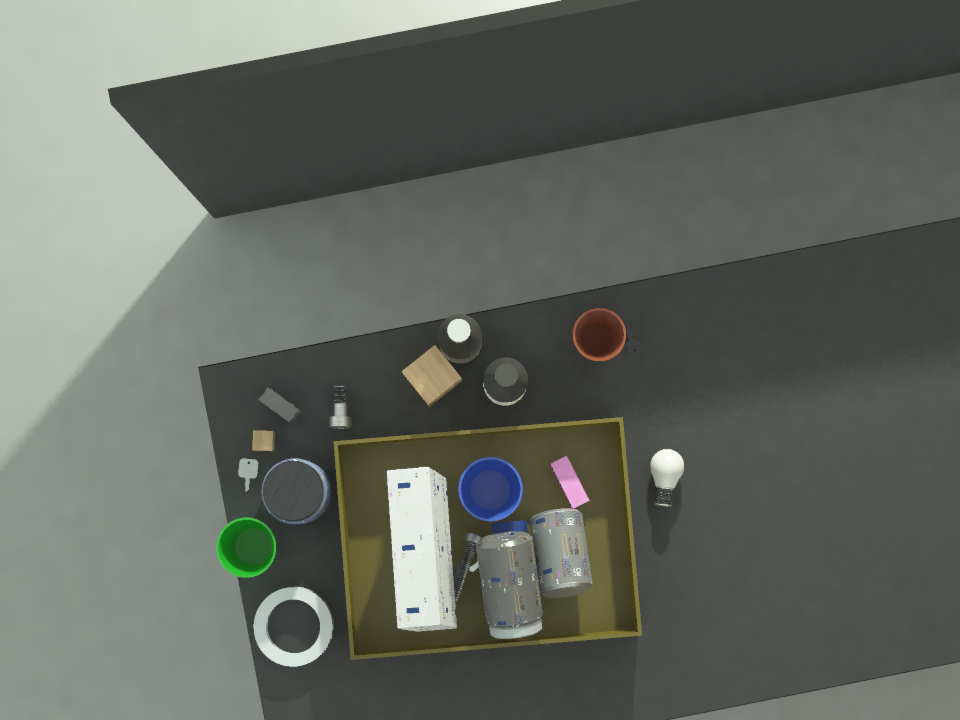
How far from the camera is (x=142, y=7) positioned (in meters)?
3.841

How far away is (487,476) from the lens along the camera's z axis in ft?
9.944

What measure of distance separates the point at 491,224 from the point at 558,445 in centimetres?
85.8

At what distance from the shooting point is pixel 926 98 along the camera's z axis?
3.826 m

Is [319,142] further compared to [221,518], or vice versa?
[221,518]

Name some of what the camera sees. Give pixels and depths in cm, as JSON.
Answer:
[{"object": "block", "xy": [279, 405], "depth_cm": 301.0}, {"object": "cube", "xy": [432, 375], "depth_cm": 298.9}]

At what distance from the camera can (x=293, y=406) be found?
3.010 m

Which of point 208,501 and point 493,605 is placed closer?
point 493,605

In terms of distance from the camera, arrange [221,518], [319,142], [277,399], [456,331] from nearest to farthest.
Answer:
1. [456,331]
2. [277,399]
3. [319,142]
4. [221,518]

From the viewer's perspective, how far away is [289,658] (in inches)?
117.95

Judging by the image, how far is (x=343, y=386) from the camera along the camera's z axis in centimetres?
302.4

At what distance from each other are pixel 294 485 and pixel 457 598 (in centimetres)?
27.4

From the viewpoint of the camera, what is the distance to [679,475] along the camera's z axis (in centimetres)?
300.2

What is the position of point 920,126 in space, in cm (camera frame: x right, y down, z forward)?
(78.2, -41.4, 382.2)

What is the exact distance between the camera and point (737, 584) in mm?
3026

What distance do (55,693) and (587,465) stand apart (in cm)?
122.3

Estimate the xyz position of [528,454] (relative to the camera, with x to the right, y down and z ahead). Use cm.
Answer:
(6.8, 13.3, 303.7)

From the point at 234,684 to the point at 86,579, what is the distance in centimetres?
31.8
